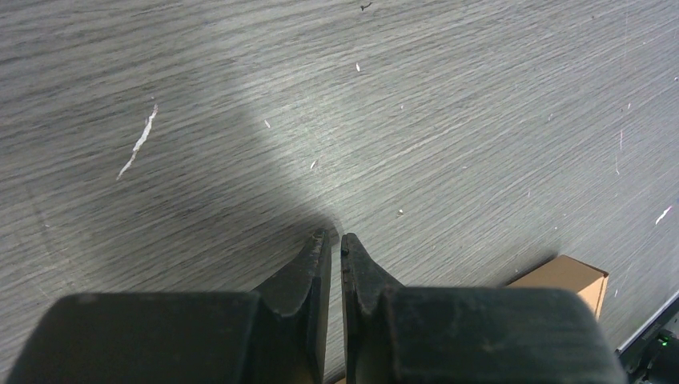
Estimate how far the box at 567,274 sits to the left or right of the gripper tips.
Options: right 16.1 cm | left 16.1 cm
right 16.1 cm
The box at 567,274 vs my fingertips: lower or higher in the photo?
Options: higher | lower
lower
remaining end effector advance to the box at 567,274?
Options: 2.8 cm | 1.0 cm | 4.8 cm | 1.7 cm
2.8 cm
